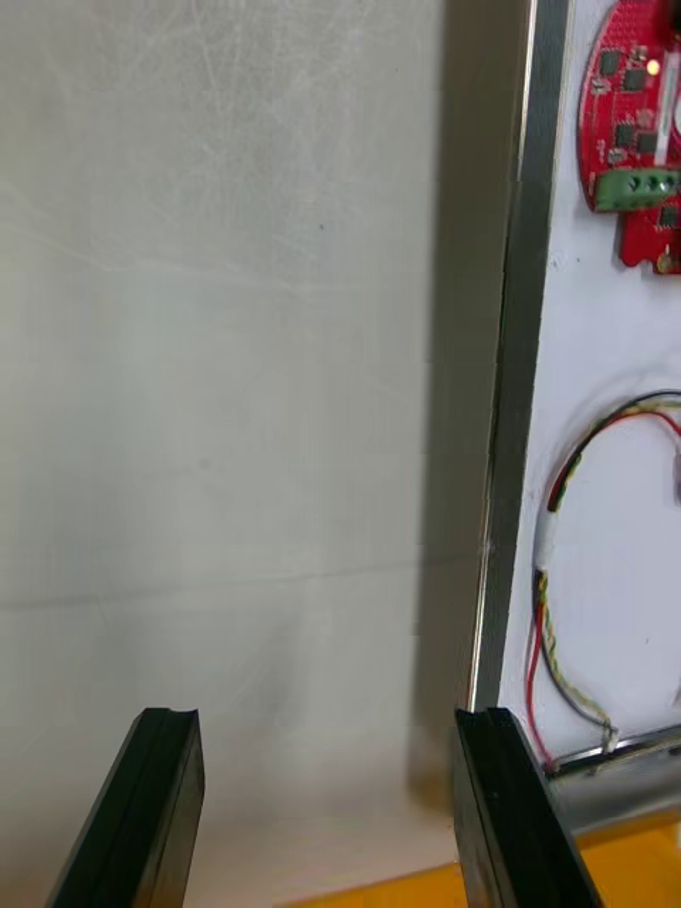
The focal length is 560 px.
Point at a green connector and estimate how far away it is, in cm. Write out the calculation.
Pixel: (646, 187)
Opposite edges: (637, 169), (637, 209)
Size in the image = 209 - 169 = 40 px
Real size ≈ 1.1 cm
Depth = focal length × real size / size in the image = 560 × 1.1 / 40 = 15.4 cm
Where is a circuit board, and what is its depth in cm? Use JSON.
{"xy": [630, 111], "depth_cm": 16.3}
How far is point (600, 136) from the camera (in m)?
0.16
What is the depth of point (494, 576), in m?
0.20
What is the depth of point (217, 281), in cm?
15.0
